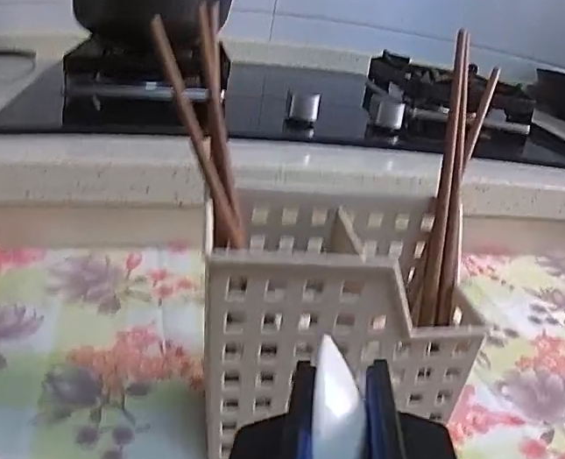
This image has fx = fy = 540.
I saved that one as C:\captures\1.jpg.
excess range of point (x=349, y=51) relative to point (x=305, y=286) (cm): 81.4
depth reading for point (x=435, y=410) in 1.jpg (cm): 29.0
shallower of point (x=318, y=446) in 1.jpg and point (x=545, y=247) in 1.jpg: point (x=318, y=446) in 1.jpg
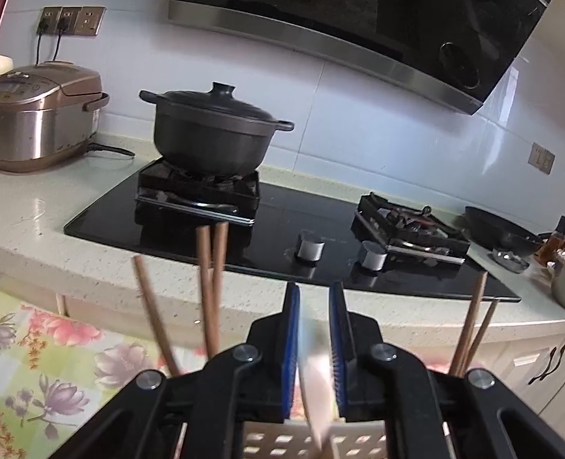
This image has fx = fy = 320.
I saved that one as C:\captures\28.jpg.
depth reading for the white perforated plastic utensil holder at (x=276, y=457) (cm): 16.5
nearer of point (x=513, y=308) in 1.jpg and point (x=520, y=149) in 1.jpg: point (x=513, y=308) in 1.jpg
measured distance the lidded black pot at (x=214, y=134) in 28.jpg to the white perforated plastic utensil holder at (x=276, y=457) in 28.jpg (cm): 44.2
